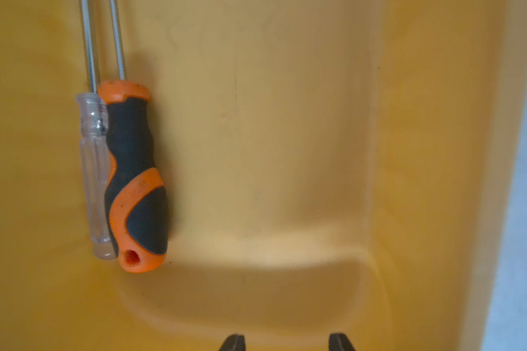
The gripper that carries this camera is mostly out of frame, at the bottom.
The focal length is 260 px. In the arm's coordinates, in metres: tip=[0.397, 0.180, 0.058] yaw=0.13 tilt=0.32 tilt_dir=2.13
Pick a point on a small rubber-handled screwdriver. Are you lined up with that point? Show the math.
Small rubber-handled screwdriver: pixel (136, 205)
Where the gripper would land: (299, 294)
Error right in the picture: about -0.071 m
Error up in the picture: about 0.045 m
Picture right, in the arm's axes = (cos(yaw), sin(yaw)) = (cos(0.13), sin(0.13)) = (0.992, 0.130)
Picture up, in the arm's axes = (-sin(yaw), cos(yaw)) = (-0.130, 0.992)
Move = error right * picture right + error up * picture up = -0.071 * (0.992, 0.130) + 0.045 * (-0.130, 0.992) = (-0.076, 0.035) m
New position = tip + move = (0.397, 0.180) + (-0.076, 0.035) = (0.321, 0.215) m
Length of the move = sqrt((-0.076)^2 + 0.035^2) = 0.084 m
Lined up (within 0.02 m)? 0.084 >= 0.02, so no
